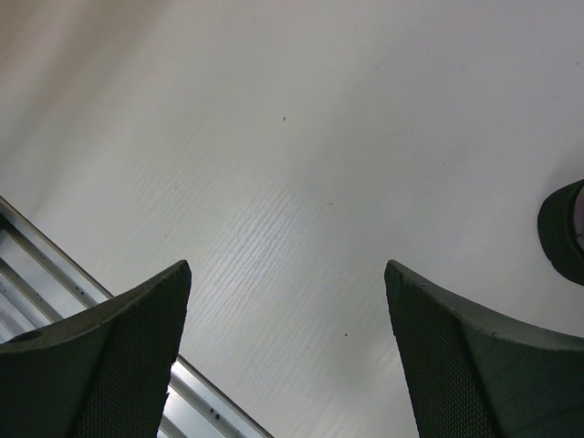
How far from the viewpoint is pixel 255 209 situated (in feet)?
0.947

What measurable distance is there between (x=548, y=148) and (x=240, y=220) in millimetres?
235

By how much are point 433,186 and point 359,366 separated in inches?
5.61

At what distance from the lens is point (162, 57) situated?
331 millimetres

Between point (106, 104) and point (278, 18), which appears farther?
point (106, 104)

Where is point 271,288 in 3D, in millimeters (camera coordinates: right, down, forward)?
(-15, 53, 276)

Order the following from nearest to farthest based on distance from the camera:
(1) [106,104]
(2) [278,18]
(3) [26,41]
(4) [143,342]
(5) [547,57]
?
(4) [143,342] → (5) [547,57] → (2) [278,18] → (1) [106,104] → (3) [26,41]

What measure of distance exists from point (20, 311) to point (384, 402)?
318 millimetres

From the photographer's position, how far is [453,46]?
0.917 feet

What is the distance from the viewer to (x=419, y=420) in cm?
11.0

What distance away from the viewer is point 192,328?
282 mm

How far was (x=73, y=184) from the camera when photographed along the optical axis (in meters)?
0.326

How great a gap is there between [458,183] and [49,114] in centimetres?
37.7

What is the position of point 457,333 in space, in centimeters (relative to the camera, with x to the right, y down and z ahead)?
(4.0, 2.7, 8.4)

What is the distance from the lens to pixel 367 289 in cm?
26.2

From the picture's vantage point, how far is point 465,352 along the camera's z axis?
3.16 inches

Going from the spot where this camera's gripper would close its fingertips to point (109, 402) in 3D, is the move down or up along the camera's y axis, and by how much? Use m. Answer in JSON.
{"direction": "down", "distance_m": 0.022}

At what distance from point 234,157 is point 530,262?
235 millimetres

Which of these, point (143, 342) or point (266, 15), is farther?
point (266, 15)

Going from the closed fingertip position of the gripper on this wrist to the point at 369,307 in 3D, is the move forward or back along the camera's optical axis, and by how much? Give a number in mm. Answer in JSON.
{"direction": "forward", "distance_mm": 111}

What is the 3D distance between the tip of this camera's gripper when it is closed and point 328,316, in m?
0.129

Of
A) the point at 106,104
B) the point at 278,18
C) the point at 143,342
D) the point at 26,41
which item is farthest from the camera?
the point at 26,41

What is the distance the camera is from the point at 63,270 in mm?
314

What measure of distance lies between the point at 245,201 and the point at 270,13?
17.2cm

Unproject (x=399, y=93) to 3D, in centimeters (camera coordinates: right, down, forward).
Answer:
(8.6, -10.0, 28.2)

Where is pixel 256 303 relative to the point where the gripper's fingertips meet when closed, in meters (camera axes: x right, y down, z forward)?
(-0.024, 0.044, 0.127)

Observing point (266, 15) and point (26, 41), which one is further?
point (26, 41)
